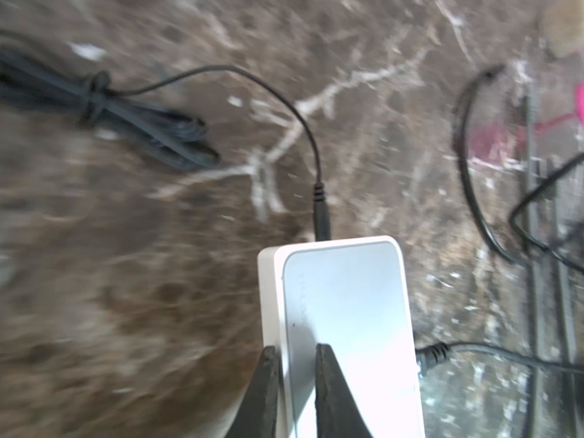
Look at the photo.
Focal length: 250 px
What's the depth to the side plug located at (x=431, y=352)? (Unit: centimeters)
=> 15 centimetres
So how far is the end plug located at (x=322, y=216) from the side plug located at (x=431, y=352)? (Unit: centimeters)
=> 10 centimetres
distance camera the end plug located at (x=322, y=216)
(Unit: centimeters)
=> 13 centimetres
